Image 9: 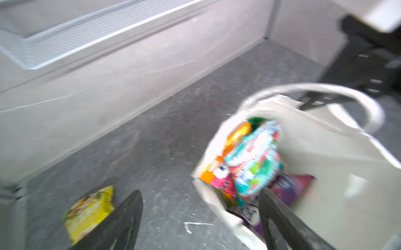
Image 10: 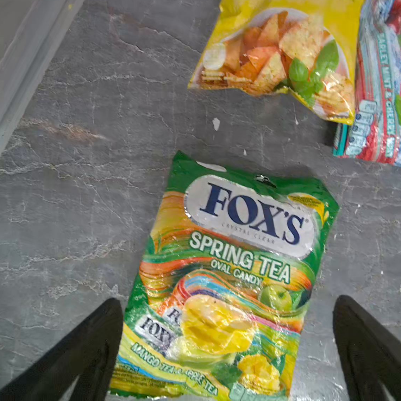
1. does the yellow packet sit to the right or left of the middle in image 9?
left
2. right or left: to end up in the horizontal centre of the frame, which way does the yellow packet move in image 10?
left
